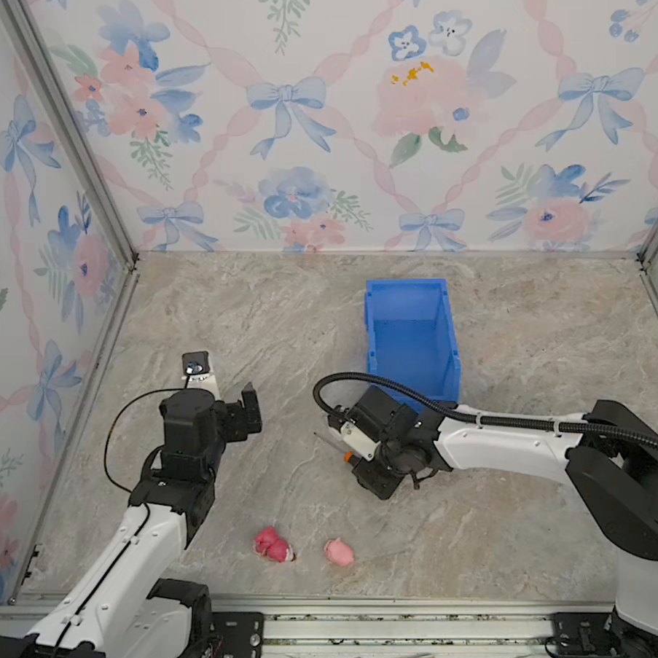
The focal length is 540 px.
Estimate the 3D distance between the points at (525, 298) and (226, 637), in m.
0.821
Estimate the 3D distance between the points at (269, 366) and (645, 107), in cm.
84.2
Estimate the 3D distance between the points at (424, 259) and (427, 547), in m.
0.616
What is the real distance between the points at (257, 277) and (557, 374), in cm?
64.5
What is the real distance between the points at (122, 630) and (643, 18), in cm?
107.7
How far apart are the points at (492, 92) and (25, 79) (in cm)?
79.0
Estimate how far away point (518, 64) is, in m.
0.929
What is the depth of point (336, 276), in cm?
119.0
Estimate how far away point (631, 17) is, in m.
0.870
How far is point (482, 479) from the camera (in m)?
0.905
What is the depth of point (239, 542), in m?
0.843
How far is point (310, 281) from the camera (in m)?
1.176
